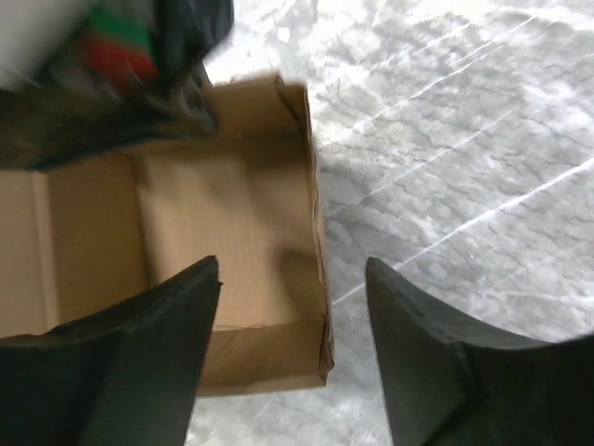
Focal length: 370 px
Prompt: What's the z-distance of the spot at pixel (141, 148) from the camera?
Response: 19.2 cm

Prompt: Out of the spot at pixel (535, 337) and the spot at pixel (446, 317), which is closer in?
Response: the spot at pixel (446, 317)

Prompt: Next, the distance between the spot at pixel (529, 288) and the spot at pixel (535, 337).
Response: 2.5 cm

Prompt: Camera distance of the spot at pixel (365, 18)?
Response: 19.6 cm

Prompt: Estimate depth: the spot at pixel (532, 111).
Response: 18.8 cm

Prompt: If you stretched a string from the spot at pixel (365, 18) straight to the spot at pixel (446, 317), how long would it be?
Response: 17.2 cm

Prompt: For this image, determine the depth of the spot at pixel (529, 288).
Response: 18.7 cm

